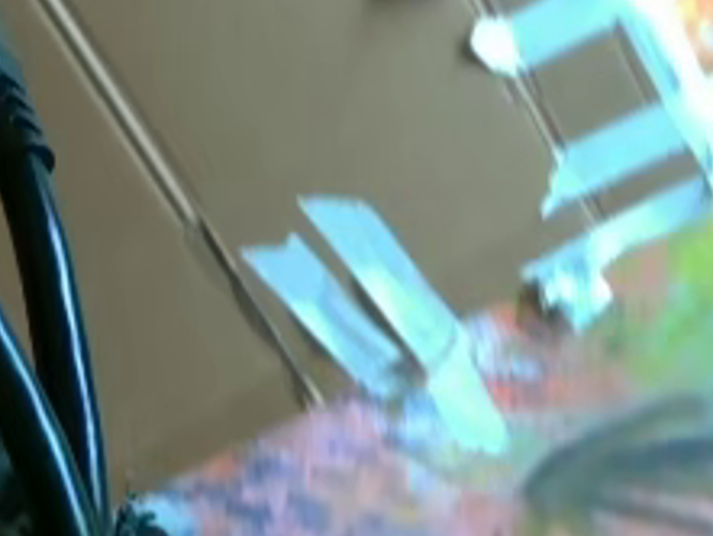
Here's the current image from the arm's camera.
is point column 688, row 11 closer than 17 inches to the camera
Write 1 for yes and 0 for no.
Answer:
0
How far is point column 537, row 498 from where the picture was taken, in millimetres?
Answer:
1138
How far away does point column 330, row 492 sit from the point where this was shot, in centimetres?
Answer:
109
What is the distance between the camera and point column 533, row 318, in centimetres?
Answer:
106
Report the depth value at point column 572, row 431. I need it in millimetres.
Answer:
1117
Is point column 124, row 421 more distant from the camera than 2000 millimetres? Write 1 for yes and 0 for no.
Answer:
0
